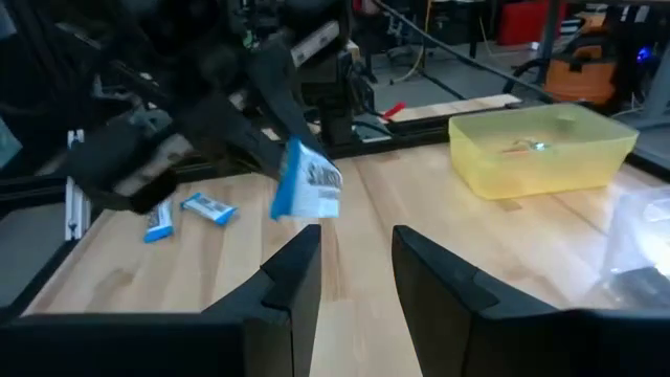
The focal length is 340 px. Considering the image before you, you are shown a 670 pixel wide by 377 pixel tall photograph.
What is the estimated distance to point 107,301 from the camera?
0.333 metres

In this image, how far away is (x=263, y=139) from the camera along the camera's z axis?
18.4 centimetres

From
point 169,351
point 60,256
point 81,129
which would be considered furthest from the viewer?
point 81,129

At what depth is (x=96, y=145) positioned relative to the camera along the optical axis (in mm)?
169

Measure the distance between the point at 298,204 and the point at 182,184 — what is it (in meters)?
0.455

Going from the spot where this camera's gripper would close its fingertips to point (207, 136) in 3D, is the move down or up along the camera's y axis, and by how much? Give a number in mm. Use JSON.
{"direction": "up", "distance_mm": 45}

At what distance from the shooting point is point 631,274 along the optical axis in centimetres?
27.9

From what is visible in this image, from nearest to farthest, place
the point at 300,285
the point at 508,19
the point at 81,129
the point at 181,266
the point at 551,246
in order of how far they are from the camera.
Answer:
the point at 300,285 < the point at 551,246 < the point at 181,266 < the point at 81,129 < the point at 508,19

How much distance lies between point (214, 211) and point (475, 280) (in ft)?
1.358

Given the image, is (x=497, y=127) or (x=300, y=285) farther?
(x=497, y=127)

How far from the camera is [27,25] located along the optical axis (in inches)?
16.04

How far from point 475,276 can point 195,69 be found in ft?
0.584

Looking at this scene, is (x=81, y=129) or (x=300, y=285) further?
(x=81, y=129)

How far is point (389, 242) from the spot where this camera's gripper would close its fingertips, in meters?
0.266

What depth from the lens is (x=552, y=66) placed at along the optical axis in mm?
2599

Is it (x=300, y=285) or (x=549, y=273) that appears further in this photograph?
(x=549, y=273)

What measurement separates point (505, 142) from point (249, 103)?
43.4 centimetres

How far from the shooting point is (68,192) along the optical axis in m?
0.447

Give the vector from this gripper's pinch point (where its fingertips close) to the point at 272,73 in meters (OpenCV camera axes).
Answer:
(-0.044, -0.081, 0.079)

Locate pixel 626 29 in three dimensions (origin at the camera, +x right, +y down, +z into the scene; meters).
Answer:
(2.154, -1.146, 2.478)

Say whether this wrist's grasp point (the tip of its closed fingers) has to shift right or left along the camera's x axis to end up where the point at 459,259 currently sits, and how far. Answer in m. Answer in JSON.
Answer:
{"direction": "right", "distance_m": 0.020}

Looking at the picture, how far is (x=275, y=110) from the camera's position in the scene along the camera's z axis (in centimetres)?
18.7

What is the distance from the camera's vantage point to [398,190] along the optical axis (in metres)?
0.455

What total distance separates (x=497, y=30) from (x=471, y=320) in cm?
477.3

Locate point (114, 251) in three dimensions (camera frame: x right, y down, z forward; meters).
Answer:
(-0.259, 0.078, 0.400)

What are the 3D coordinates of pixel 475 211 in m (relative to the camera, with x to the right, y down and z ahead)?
(0.167, 0.029, 0.399)

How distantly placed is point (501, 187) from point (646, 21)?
3.038 m
